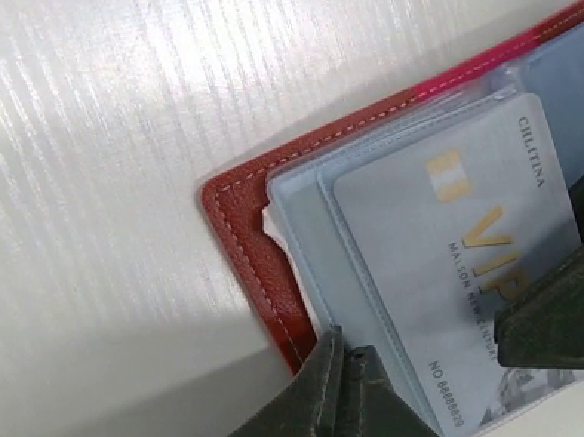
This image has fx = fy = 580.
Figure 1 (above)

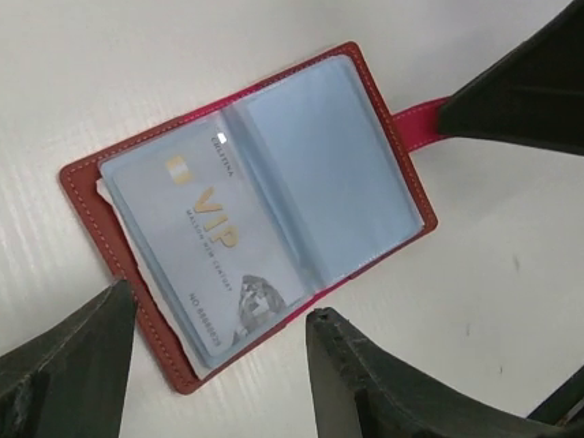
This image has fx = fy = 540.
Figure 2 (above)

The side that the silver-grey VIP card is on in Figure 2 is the left.
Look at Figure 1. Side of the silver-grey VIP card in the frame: right.
